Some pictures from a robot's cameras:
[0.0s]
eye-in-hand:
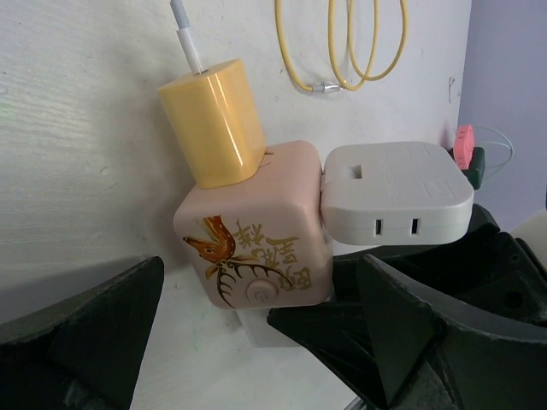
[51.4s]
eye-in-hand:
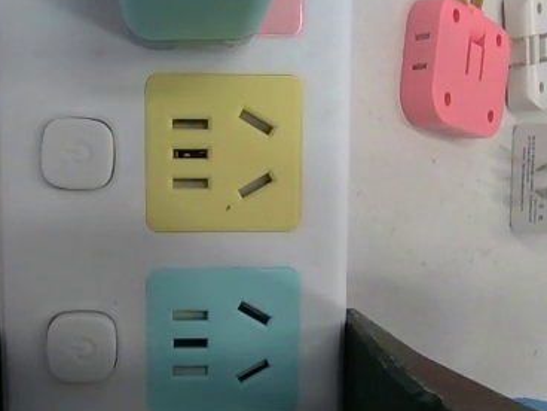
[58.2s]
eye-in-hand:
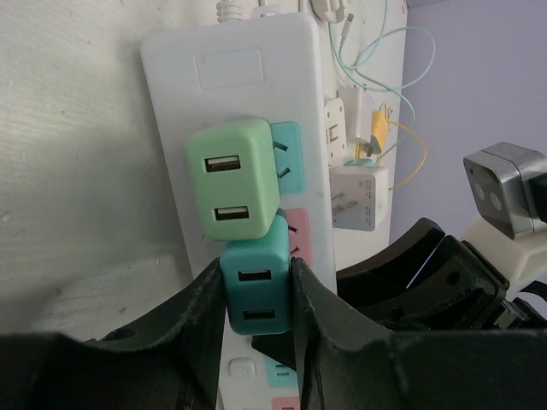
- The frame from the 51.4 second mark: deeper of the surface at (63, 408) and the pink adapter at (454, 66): The pink adapter at (454, 66).
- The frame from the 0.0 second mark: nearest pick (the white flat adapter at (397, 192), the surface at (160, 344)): The white flat adapter at (397, 192).
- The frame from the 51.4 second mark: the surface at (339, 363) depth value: 5.2 inches.
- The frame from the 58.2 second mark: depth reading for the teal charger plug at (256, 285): 5.0 inches.
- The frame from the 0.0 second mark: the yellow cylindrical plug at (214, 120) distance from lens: 4.7 inches.
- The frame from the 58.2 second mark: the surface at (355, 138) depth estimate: 15.0 inches.
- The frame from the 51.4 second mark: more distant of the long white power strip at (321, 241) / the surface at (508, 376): The surface at (508, 376).
